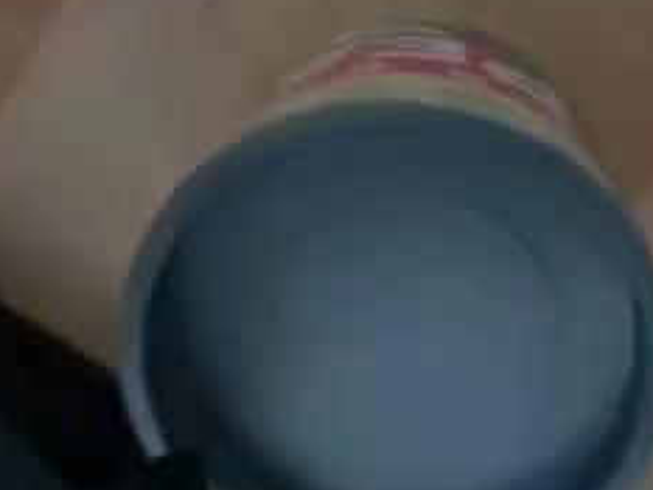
Input: what is distance of the spot at column 379, row 471 to the camera
Output: 125 millimetres.
Input: Has the spot at column 205, row 345 got more than 90 millimetres of space between it and the camera? Write 1 for yes and 0 for no.
Output: 1
Input: Is it the spot at column 531, row 309 or the spot at column 542, row 4 that's closer to the camera?
Output: The spot at column 531, row 309.
